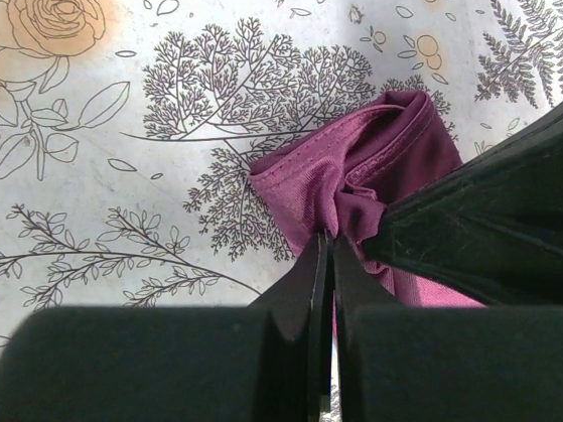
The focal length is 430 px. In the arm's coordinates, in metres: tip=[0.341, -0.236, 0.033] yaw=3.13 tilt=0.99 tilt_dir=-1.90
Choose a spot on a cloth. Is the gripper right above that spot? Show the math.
Cloth: at (327, 180)
Spot straight below the gripper: (308, 235)
Error right in the image: about -0.003 m
Error up in the image: about 0.020 m
Image right, in the arm's axes = (cos(yaw), sin(yaw)) = (cos(3.13), sin(3.13)) = (-1.000, 0.012)
Image up, in the arm's axes = (-sin(yaw), cos(yaw)) = (-0.012, -1.000)
Move = error right * image right + error up * image up = -0.003 * (-1.000, 0.012) + 0.020 * (-0.012, -1.000) = (0.003, -0.020) m
Target = tip + move = (0.341, -0.236) + (0.003, -0.020) = (0.344, -0.256) m
Distance to move = sqrt(0.003^2 + (-0.020)^2) = 0.02022 m
Lined up (within 0.02 m)? 0.02022 >= 0.02, so no
